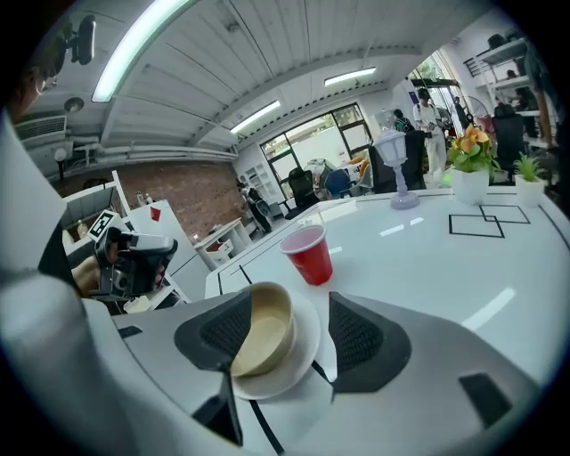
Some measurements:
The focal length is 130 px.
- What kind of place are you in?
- An indoor workspace, like an office or lab.
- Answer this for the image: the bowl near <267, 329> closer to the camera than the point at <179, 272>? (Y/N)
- Y.
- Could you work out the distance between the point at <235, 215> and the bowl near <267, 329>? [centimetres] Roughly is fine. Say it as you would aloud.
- Three hundred seventy-five centimetres.
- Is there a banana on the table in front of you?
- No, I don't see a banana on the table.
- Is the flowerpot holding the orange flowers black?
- No, that pot is white.
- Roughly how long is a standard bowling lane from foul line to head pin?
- About 18 metres (60 feet).
